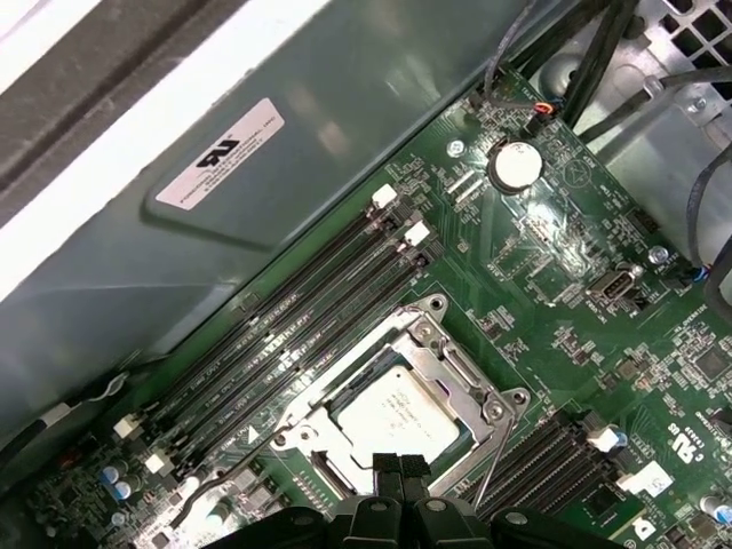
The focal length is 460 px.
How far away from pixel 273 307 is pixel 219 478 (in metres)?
0.083

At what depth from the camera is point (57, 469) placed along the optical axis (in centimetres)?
21.0

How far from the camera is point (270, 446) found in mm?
206

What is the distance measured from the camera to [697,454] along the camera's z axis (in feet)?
0.649

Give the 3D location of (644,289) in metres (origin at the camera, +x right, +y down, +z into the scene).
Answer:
(0.124, 0.004, 0.198)

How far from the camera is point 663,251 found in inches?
7.73

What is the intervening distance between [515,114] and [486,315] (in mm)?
90

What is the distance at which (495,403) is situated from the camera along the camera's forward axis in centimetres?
19.6

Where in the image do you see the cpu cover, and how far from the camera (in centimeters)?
(461, 370), 19.5 centimeters

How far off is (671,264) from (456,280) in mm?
95

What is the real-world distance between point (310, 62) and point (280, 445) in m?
0.168

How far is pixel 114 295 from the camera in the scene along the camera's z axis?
0.116 m

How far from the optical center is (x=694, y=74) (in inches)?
7.87

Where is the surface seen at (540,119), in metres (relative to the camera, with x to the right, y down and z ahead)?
(0.074, -0.068, 0.189)

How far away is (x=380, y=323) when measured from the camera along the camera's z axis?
20.2 centimetres
